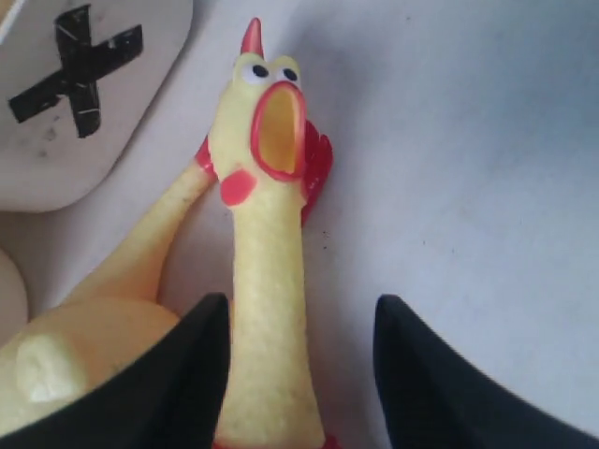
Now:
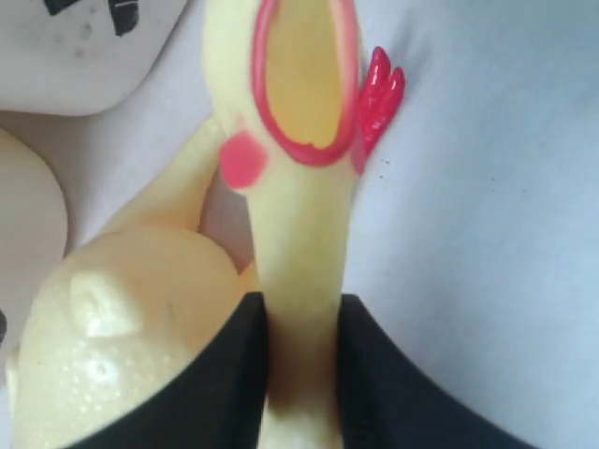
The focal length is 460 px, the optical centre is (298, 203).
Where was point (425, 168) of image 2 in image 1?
[360, 237]
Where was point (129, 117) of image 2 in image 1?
[92, 211]
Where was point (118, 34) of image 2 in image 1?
[81, 136]
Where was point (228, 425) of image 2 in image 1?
on the gripper
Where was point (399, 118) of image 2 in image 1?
[333, 194]
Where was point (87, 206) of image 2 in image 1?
[48, 298]
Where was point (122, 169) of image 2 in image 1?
[83, 260]
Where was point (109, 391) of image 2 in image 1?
out of view
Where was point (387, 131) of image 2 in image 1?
[324, 206]
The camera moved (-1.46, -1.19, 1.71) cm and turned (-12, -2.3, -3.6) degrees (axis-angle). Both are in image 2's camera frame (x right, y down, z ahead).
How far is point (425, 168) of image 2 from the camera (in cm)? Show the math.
In image 1: (360, 237)
Lens distortion: small
Without the rotation = (360, 237) rotated by (12, 2.3, 3.6) degrees = (380, 145)
Parallax in x = 380 - 425 = -45 px
Pixels from centre = 380 - 298 = 82 px
Depth = (focal length * move right - pixels from centre * move ahead) / parallax = (460 * (-1.46) - 82 * 1.71) / (-45) = (-671.6 - 140.22) / (-45) = -811.82 / (-45) = 18.0 cm
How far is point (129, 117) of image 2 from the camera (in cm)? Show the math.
In image 1: (92, 211)
Lens distortion: small
Without the rotation = (92, 211) rotated by (12, 2.3, 3.6) degrees = (113, 102)
Parallax in x = 113 - 129 = -16 px
Pixels from centre = 113 - 298 = -185 px
Depth = (focal length * move right - pixels from centre * move ahead) / parallax = (460 * (-1.46) - (-185) * 1.71) / (-16) = (-671.6 - (-316.35)) / (-16) = -355.25 / (-16) = 22.2 cm
